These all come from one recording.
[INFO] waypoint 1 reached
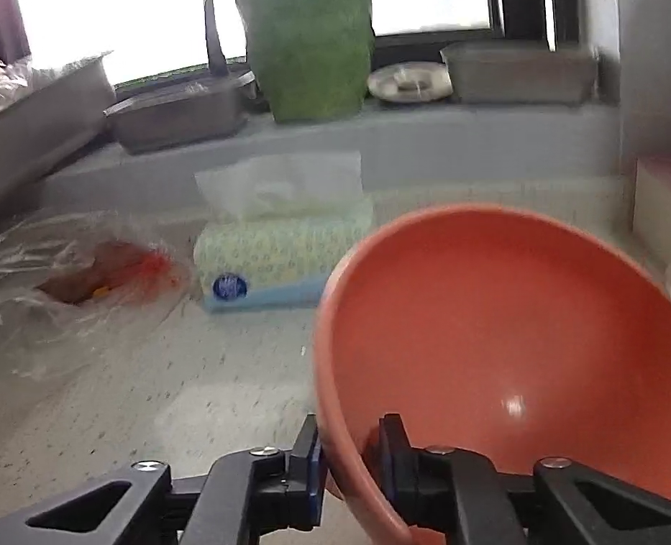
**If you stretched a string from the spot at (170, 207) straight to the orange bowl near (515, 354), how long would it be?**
I'd say 0.381m.

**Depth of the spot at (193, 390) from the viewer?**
Close to 0.325m.

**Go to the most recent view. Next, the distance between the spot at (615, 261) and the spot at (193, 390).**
Approximately 0.254m.

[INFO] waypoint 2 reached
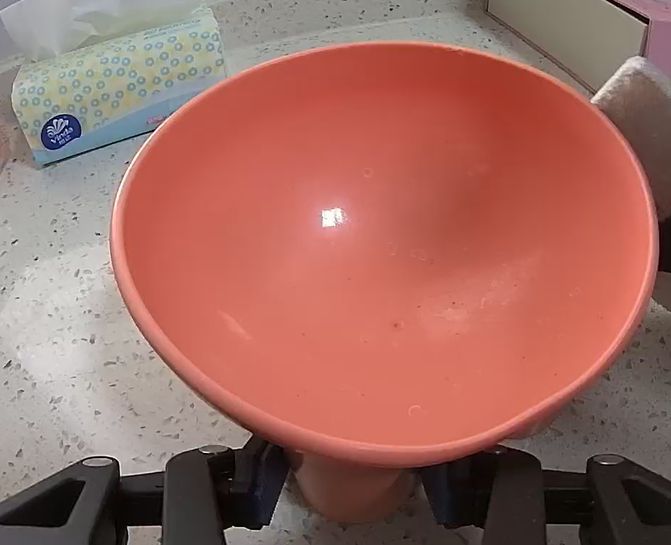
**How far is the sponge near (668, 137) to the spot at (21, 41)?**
~0.342m

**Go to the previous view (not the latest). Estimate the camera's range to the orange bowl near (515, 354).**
It's 0.187m away.

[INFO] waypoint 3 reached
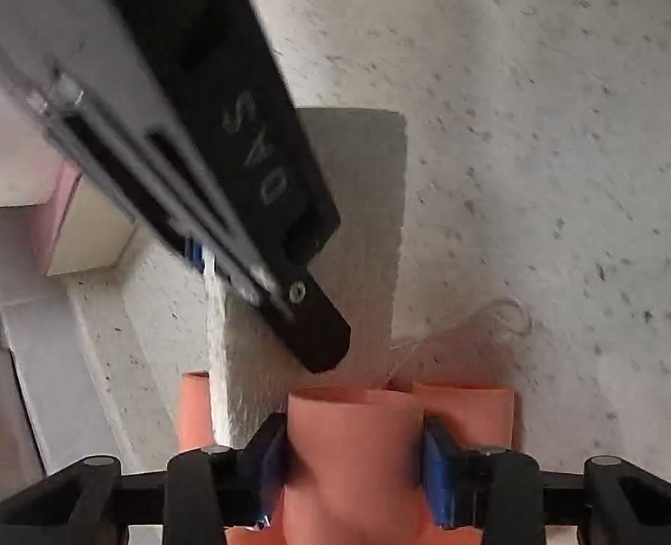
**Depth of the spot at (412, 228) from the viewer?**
It's roughly 0.226m from the lens.

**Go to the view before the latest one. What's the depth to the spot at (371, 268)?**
I'd estimate 0.168m.

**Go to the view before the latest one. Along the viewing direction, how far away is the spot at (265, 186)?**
The depth is 0.162m.

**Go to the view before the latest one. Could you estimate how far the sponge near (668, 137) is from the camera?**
The camera is 0.138m from the sponge near (668, 137).

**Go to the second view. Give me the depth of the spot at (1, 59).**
It's 0.327m away.

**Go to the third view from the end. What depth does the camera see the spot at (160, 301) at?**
It's roughly 0.428m from the lens.

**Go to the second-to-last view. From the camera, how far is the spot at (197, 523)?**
I'd say 0.074m.

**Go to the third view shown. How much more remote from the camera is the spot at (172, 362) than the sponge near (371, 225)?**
That's about 0.235m.

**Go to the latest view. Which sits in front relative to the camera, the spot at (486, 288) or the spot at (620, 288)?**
The spot at (620, 288), I think.

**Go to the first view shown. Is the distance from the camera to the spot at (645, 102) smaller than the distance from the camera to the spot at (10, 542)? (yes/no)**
no

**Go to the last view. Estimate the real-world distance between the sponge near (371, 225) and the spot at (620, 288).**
Roughly 0.090m.

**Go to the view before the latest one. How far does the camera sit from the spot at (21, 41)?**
It's 0.271m away.

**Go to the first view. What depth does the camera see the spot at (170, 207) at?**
Maybe 0.484m.

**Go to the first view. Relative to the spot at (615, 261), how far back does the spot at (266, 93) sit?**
I'd say 0.287m.

